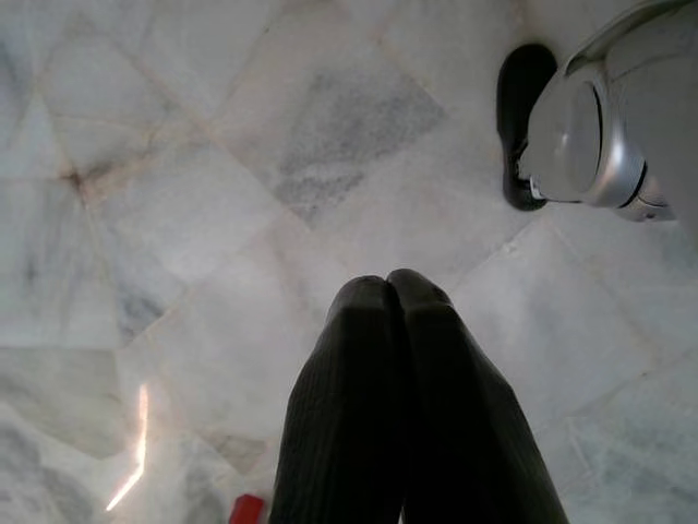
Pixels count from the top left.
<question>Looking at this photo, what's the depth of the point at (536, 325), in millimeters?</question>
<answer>651 mm</answer>
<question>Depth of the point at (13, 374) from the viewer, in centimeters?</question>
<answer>91.9 cm</answer>
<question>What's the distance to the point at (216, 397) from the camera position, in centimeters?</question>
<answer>81.6 cm</answer>
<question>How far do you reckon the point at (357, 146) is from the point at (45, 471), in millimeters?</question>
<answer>1008 mm</answer>
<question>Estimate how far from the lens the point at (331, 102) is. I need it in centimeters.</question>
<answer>61.3 cm</answer>
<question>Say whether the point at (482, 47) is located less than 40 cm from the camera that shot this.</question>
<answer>no</answer>
